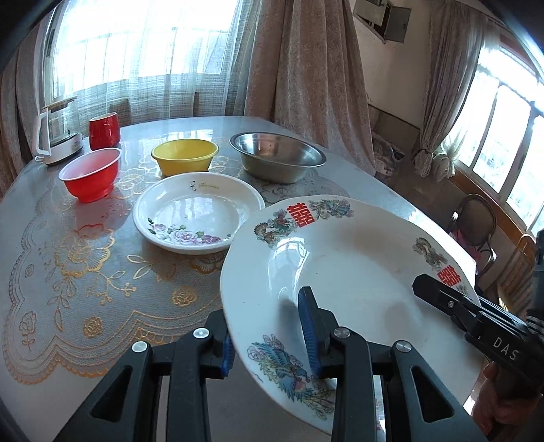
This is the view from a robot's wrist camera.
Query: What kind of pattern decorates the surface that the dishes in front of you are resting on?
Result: A floral pattern
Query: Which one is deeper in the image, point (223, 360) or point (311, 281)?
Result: point (311, 281)
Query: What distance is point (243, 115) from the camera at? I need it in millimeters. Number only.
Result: 926
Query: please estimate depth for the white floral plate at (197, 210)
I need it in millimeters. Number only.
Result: 258
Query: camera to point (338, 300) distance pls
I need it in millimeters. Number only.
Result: 137
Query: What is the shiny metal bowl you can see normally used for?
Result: Holding or mixing food
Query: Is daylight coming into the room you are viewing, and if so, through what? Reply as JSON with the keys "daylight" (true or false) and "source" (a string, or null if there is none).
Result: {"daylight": true, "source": "windows"}
